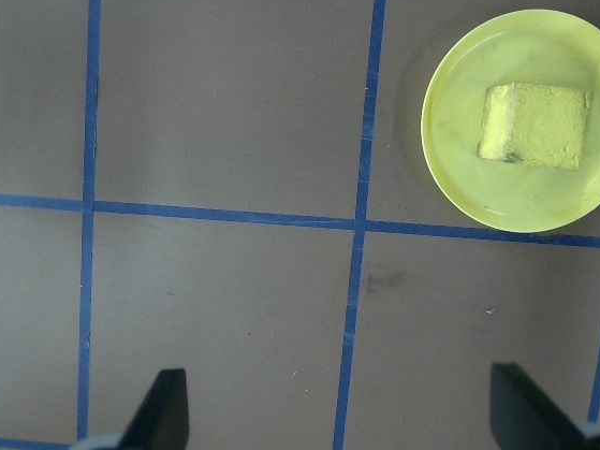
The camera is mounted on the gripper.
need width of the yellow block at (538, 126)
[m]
It's about 0.080 meters across.

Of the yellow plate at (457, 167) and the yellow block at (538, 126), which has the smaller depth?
It's the yellow block.

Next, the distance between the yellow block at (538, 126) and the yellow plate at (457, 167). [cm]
They're about 7.9 centimeters apart.

